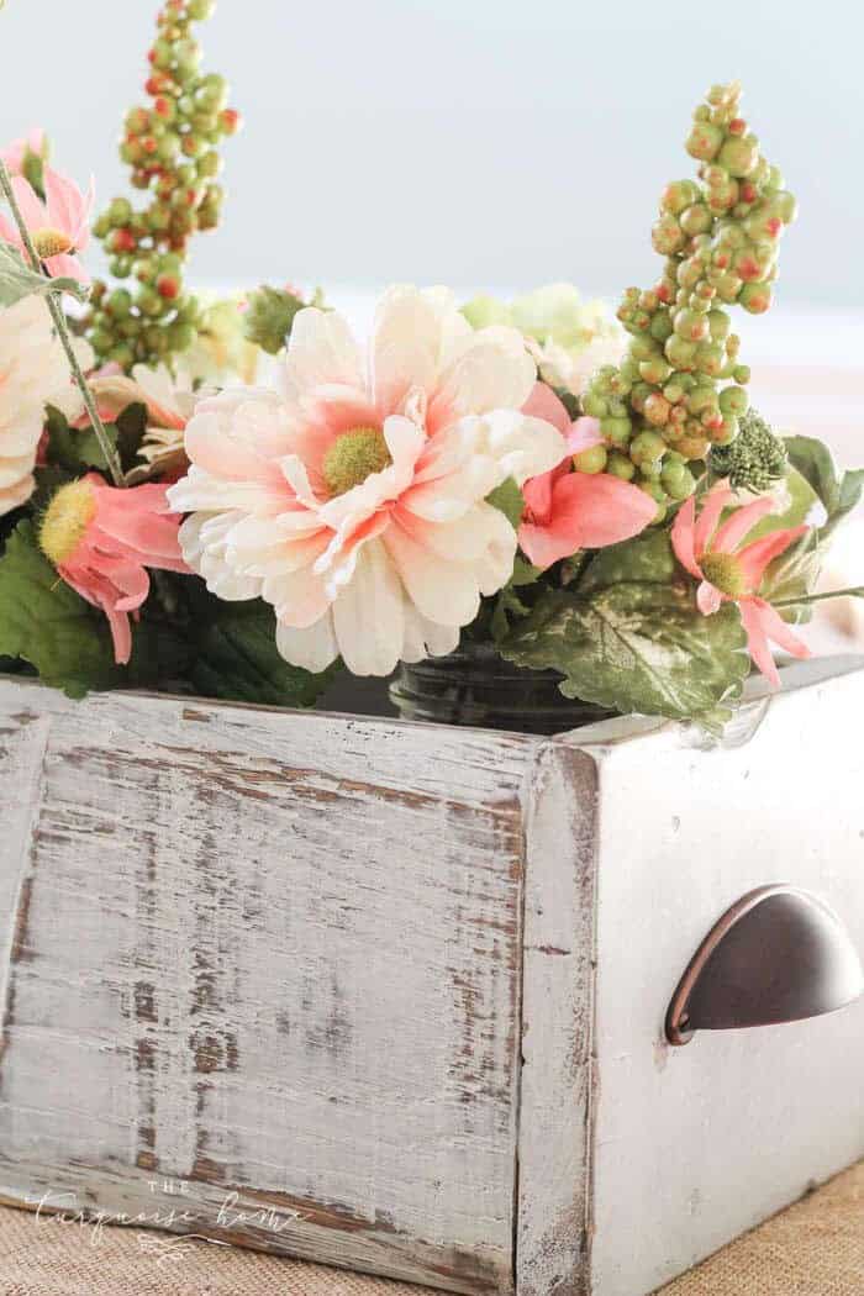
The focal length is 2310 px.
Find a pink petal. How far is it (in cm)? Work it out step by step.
Pixel: (586, 517)
Edges: (520, 543), (646, 494)
Size in pixels = √((646 - 520)² + (543 - 494)²) = 135 px
Real size ≈ 4.0 cm
Depth = focal length × real size / size in pixels = 2310 × 4.0 / 135 = 68.4 cm
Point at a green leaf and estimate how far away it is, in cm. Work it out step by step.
Pixel: (636, 649)
Edges: (512, 631), (748, 670)
Size in pixels = √((748 - 512)² + (670 - 631)²) = 239 px
Real size ≈ 7.3 cm
Depth = focal length × real size / size in pixels = 2310 × 7.3 / 239 = 70.6 cm
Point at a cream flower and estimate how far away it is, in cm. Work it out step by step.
Pixel: (367, 483)
Edges: (265, 599), (499, 331)
Size in pixels = √((499 - 265)² + (599 - 331)²) = 356 px
Real size ≈ 10.3 cm
Depth = focal length × real size / size in pixels = 2310 × 10.3 / 356 = 66.8 cm
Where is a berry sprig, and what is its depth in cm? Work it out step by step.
Pixel: (690, 311)
Edges: (659, 517), (737, 85)
Size in pixels = √((737 - 659)² + (517 - 85)²) = 439 px
Real size ≈ 12.6 cm
Depth = focal length × real size / size in pixels = 2310 × 12.6 / 439 = 66.3 cm
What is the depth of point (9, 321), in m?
0.752
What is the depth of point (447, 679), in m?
0.771
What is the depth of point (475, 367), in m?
0.670
